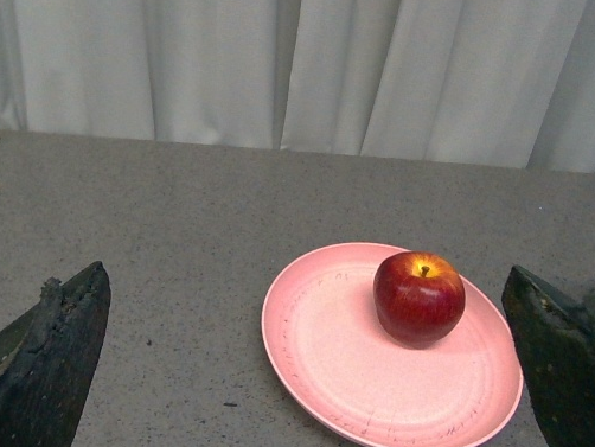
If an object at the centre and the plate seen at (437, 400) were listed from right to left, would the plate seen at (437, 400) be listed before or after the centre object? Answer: before
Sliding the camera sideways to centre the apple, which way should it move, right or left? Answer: right
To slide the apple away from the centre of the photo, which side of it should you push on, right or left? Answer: left
